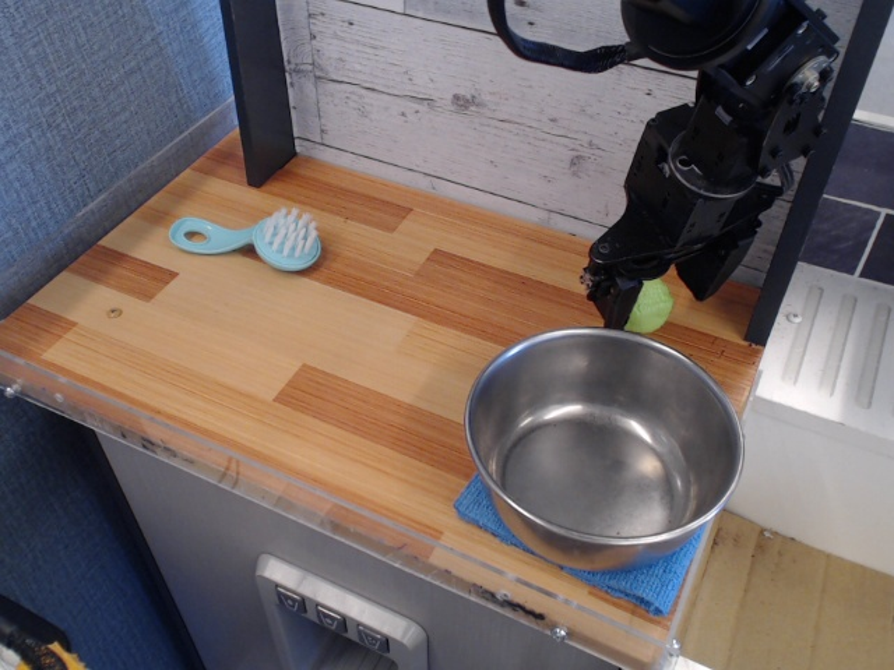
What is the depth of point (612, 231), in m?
0.408
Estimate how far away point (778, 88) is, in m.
0.308
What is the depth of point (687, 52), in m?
0.257
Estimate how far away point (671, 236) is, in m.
0.402
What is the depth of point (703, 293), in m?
0.467
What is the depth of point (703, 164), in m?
0.366
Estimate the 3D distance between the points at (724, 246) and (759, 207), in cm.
2.6
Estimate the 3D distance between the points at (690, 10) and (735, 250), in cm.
21.3
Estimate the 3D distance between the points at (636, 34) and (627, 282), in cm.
16.5
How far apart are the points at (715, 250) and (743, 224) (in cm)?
2.0
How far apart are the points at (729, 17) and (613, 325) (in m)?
0.216
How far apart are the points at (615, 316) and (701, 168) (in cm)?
9.4
